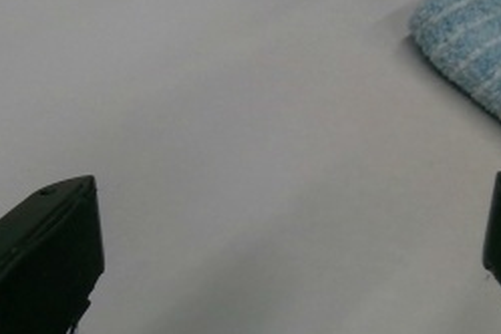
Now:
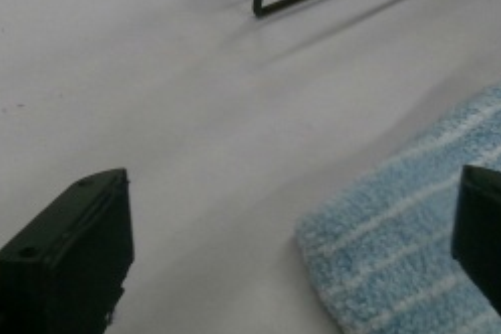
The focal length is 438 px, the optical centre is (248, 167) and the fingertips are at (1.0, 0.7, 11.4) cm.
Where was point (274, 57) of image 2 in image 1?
out of view
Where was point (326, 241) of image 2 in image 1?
[434, 13]
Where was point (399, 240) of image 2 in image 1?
[481, 12]
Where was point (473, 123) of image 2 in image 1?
out of view
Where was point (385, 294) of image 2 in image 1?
[476, 40]
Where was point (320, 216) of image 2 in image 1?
out of view
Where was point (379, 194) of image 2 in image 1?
out of view
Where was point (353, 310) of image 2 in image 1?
[455, 53]
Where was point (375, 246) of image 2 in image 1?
[466, 16]
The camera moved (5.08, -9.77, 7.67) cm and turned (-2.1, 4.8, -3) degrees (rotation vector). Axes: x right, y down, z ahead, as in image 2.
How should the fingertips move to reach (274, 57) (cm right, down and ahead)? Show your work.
In image 1: out of view, so can't triangulate
Estimated depth ~ 20.1 cm
Right of the camera = (x - centre x) * depth / focal length = (274 - 248) * 20.1 / 438 = 1.2 cm
Down from the camera = (y - centre y) * depth / focal length = (57 - 167) * 20.1 / 438 = -5.0 cm
From the fingertips = (right, down, depth) - fingertips = (1.2, -5.0, 20.1) - (1.0, 0.7, 11.4) = (0.2, -5.7, 8.7) cm
If I closed now, would that point be between the fingertips? no
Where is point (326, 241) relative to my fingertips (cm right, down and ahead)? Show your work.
In image 1: (434, 13)
Lens distortion: small
Corrected for the turn = (434, 13) rotated by (2.1, -4.8, 3) degrees = (402, 9)
Shift in y = 9 - 241 = -232 px
Pixels from centre = 9 - 167 = -158 px
Depth = (focal length * move down - pixels from centre * move ahead) / shift = (438 * (-9.77) - (-158) * 7.67) / (-232) = (-4279.26 - (-1211.86)) / (-232) = -3067.4 / (-232) = 13.2 cm
Right of the camera = (x - centre x) * depth / focal length = (326 - 248) * 13.2 / 438 = 2.4 cm
Down from the camera = (y - centre y) * depth / focal length = (241 - 167) * 13.2 / 438 = 2.2 cm
From the fingertips = (right, down, depth) - fingertips = (2.4, 2.2, 13.2) - (1.0, 0.7, 11.4) = (1.4, 1.5, 1.8) cm
If I closed now, would that point be between the fingertips? no
